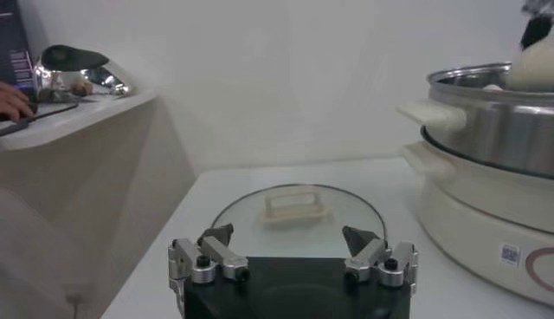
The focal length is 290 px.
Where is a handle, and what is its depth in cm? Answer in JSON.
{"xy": [434, 114], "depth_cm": 30.3}
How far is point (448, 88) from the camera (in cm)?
30.6
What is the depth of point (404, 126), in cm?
64.7
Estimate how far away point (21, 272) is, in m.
0.870
